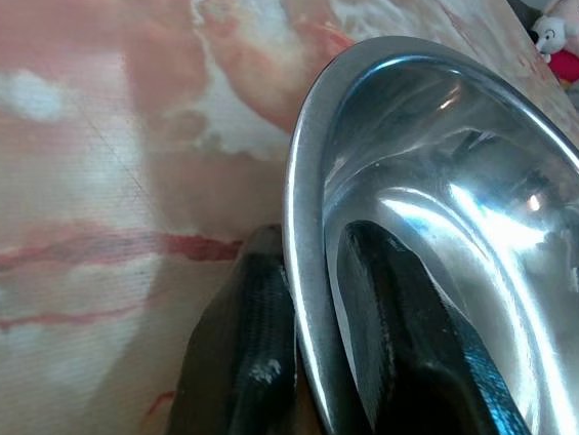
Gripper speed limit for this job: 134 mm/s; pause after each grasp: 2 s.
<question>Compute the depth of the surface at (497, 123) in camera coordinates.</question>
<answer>16.3 centimeters or so.</answer>
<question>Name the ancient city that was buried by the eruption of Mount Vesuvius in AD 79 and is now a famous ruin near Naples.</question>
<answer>Pompeii</answer>
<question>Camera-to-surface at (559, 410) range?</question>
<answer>15.9 centimeters, roughly.</answer>
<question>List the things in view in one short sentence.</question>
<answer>A shiny metal bowl, two black gripper fingers, a red and cream patterned surface, and part of a white and pink toy-like object are in view.</answer>
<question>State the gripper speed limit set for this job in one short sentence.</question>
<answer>The gripper speed limit is 134 mm/s.</answer>
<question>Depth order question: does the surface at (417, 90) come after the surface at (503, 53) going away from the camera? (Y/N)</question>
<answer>N</answer>
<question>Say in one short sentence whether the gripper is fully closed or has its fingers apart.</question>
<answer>The gripper's fingers are apart, with the rim of the bowl between them.</answer>
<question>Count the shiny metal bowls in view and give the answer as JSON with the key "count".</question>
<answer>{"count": 1}</answer>
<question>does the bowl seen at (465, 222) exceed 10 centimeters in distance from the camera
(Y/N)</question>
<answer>Y</answer>
